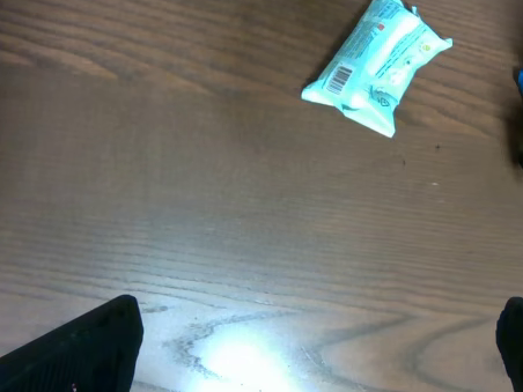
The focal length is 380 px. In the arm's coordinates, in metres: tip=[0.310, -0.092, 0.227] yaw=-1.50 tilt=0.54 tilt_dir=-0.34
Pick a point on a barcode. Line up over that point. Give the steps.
Barcode: pixel (344, 72)
Where the gripper would land: (252, 232)
Gap right in the picture: about 0.070 m
Gap up in the picture: about 0.134 m
Picture right, in the arm's axes = (cos(yaw), sin(yaw)) = (cos(-1.50), sin(-1.50)) = (0.071, -0.997)
Picture up, in the arm's axes = (-sin(yaw), cos(yaw)) = (0.997, 0.071)
Move = gap right * picture right + gap up * picture up = 0.070 * (0.071, -0.997) + 0.134 * (0.997, 0.071) = (0.139, -0.060) m
Goal = tip + move = (0.310, -0.092) + (0.139, -0.060) = (0.449, -0.152) m
Length of the move = sqrt(0.139^2 + (-0.060)^2) = 0.151 m
Lined up before the move (within 0.02 m)? 0.151 >= 0.02, so no
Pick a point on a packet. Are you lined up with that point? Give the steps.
Packet: pixel (390, 45)
Where the gripper would land: (252, 232)
Gap right in the picture: about 0.110 m
Gap up in the picture: about 0.160 m
Picture right, in the arm's axes = (cos(yaw), sin(yaw)) = (cos(-1.50), sin(-1.50)) = (0.071, -0.997)
Picture up, in the arm's axes = (-sin(yaw), cos(yaw)) = (0.997, 0.071)
Move = gap right * picture right + gap up * picture up = 0.110 * (0.071, -0.997) + 0.160 * (0.997, 0.071) = (0.167, -0.098) m
Goal = tip + move = (0.310, -0.092) + (0.167, -0.098) = (0.477, -0.190) m
Length of the move = sqrt(0.167^2 + (-0.098)^2) = 0.194 m
Lined up (within 0.02 m)? 0.194 >= 0.02, so no
